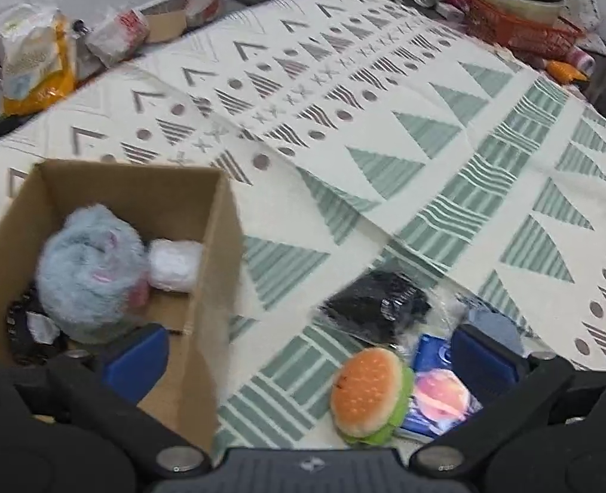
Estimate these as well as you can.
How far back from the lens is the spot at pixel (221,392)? about 27.2 cm
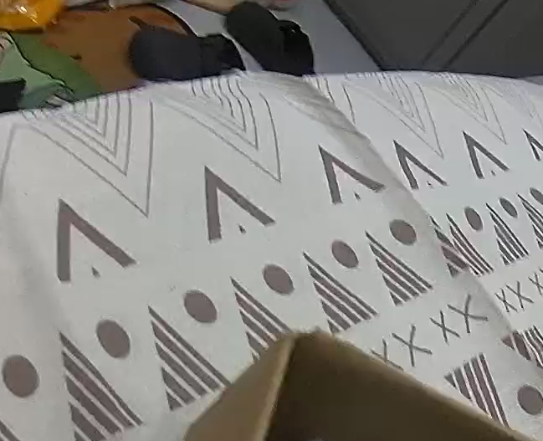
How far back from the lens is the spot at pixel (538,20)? about 116.1 cm
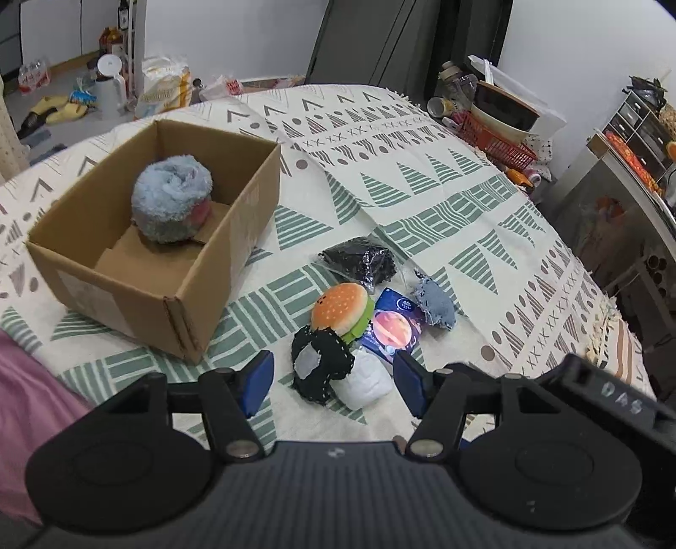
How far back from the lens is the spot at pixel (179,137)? about 28.0 cm
